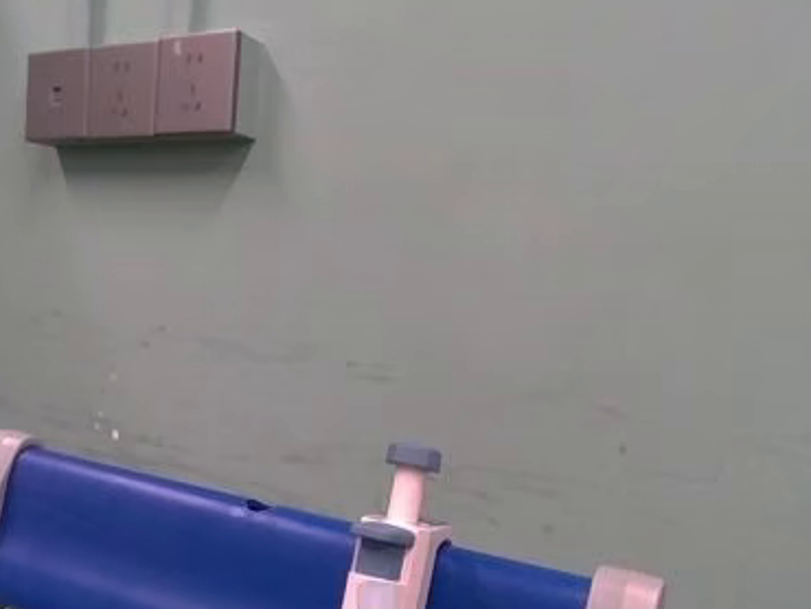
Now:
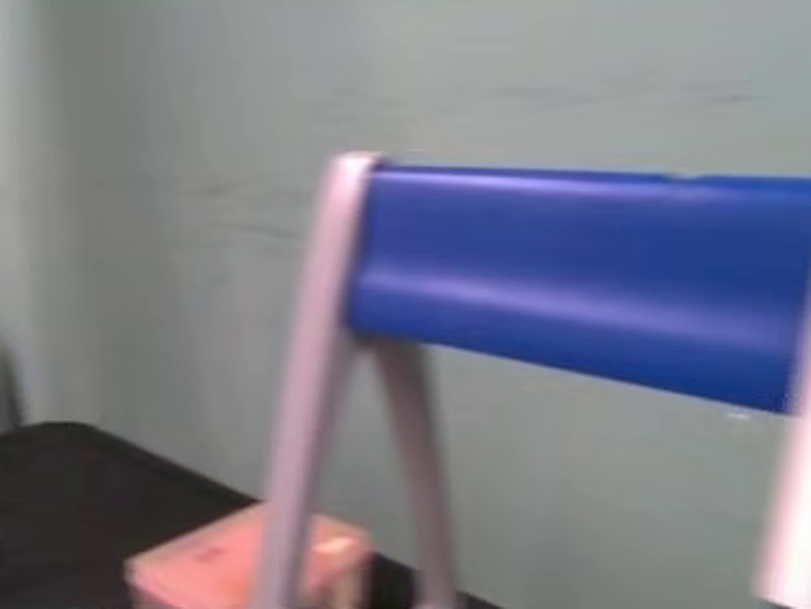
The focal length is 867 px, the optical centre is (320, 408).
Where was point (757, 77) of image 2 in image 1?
[392, 365]
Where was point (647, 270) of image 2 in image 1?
[230, 581]
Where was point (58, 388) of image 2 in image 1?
out of view
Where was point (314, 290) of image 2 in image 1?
out of view
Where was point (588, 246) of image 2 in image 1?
[187, 553]
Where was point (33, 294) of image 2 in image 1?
out of view
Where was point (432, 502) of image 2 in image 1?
out of view
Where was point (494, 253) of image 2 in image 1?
[113, 546]
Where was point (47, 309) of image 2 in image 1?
out of view
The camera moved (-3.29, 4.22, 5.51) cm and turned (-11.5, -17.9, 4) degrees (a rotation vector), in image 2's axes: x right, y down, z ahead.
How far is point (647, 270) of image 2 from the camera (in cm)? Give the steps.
In image 1: (230, 581)
Lens distortion: small
Corrected for the turn = (230, 581) rotated by (11.5, 17.9, -4) degrees = (510, 401)
Disparity in x = 510 − 647 = -137 px
Pixels from centre = 510 − 320 = 190 px
Depth = (focal length × move right − pixels from centre × move ahead) / disparity = (867 × (-3.29) − 190 × 5.51) / (-137) = (-2852.43 − 1046.9) / (-137) = -3899.33 / (-137) = 28.5 cm
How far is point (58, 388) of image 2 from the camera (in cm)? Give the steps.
In image 1: out of view, so can't triangulate
Estimated depth ≈ 158.4 cm
